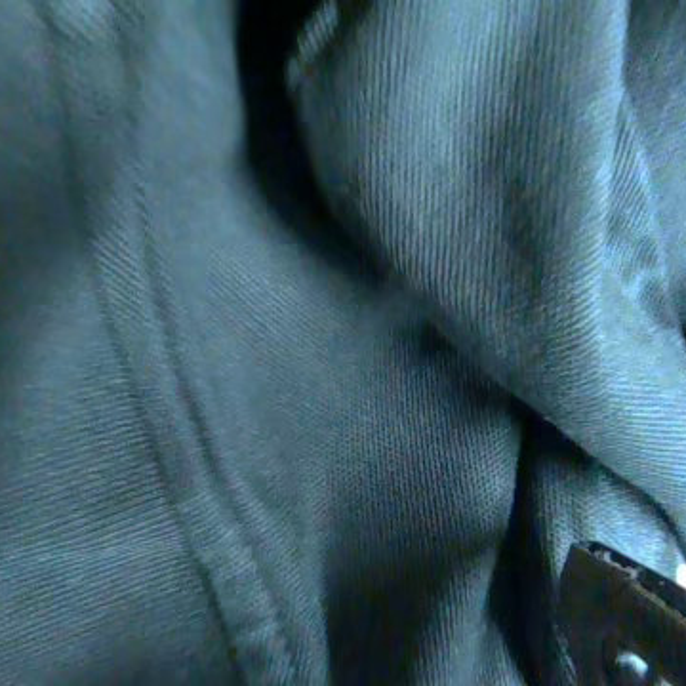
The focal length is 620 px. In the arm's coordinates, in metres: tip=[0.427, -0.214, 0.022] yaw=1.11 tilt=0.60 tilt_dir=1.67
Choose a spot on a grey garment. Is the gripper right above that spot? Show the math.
Grey garment: pixel (260, 298)
Spot straight below the gripper: (206, 514)
Offset right in the image ~ 0.012 m
Offset up in the image ~ 0.038 m
Image right, in the arm's axes = (cos(yaw), sin(yaw)) = (cos(1.11), sin(1.11)) = (0.445, 0.896)
Image up, in the arm's axes = (-sin(yaw), cos(yaw)) = (-0.896, 0.445)
Move = offset right * image right + offset up * image up = 0.012 * (0.445, 0.896) + 0.038 * (-0.896, 0.445) = (-0.029, 0.028) m
Goal = tip + move = (0.427, -0.214) + (-0.029, 0.028) = (0.398, -0.186) m
Distance to move = sqrt((-0.029)**2 + 0.028**2) = 0.040 m
Lined up (within 0.02 m)? 0.040 >= 0.02, so no
